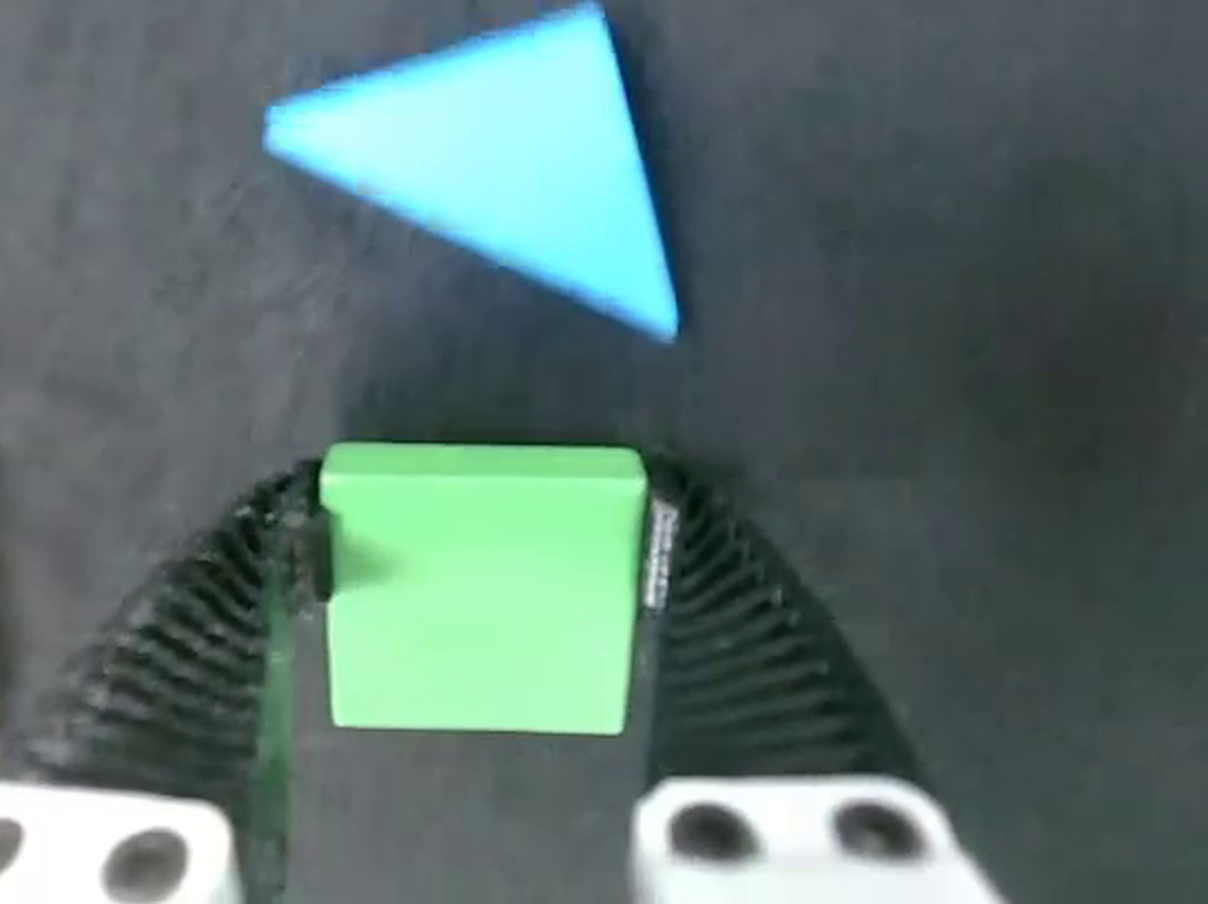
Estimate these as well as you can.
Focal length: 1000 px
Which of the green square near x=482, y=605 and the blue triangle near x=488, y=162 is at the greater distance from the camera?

The green square.

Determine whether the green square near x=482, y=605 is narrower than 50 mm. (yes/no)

Yes.

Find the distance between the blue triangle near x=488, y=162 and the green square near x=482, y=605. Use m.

Around 0.054 m.

